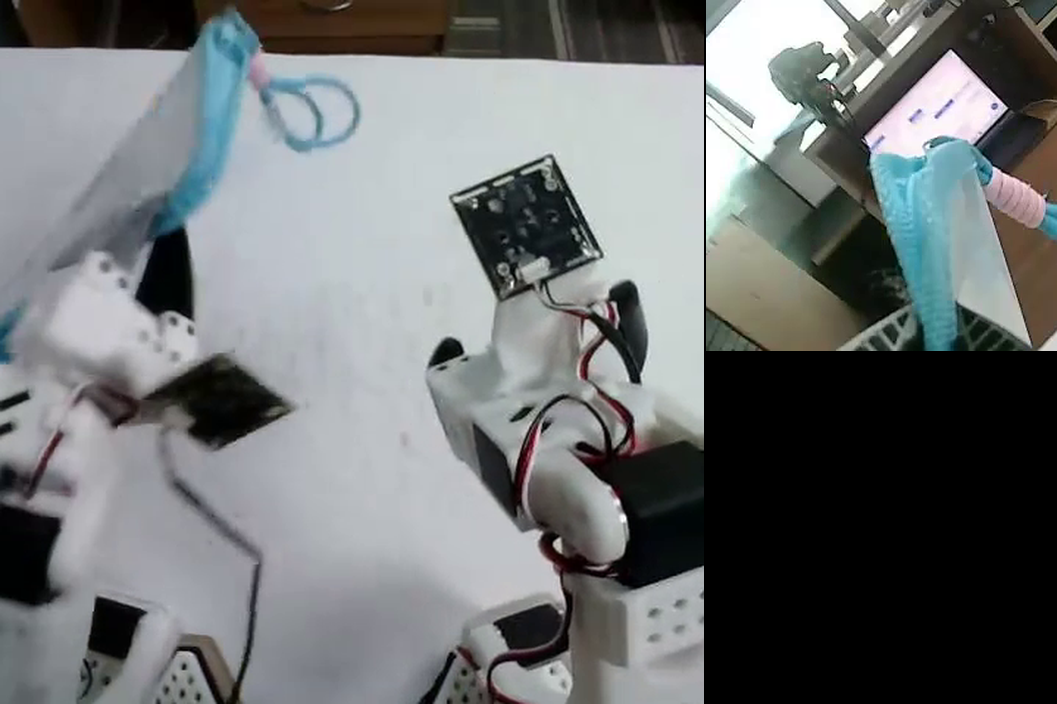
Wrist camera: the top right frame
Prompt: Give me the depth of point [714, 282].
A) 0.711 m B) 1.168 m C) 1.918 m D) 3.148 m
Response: B

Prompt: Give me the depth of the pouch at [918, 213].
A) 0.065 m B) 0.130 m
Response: B

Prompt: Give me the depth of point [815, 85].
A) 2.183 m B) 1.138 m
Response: B

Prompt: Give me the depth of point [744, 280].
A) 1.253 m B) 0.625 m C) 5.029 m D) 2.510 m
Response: A

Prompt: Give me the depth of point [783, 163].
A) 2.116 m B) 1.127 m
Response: A

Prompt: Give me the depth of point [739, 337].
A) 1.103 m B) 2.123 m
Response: A

